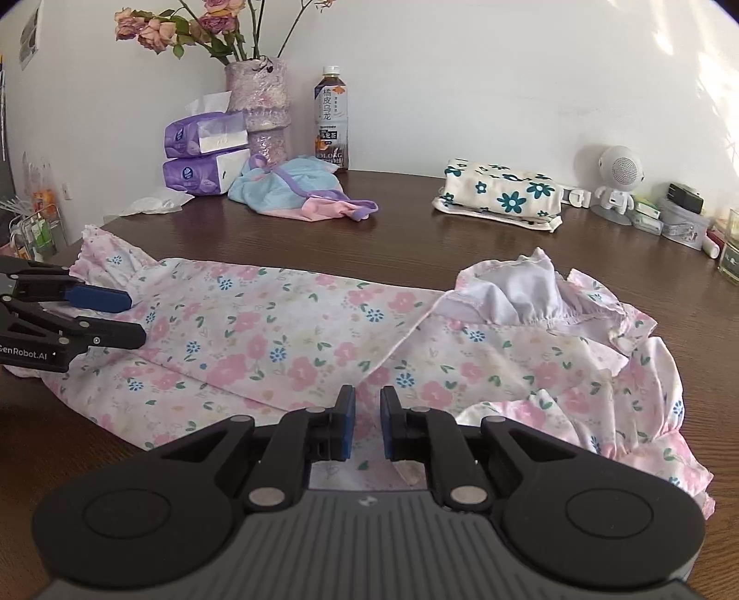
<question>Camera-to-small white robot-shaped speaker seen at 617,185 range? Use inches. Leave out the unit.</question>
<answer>17.7</answer>
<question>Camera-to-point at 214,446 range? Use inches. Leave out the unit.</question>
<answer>2.9</answer>
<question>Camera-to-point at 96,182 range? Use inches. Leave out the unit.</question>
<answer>38.2</answer>
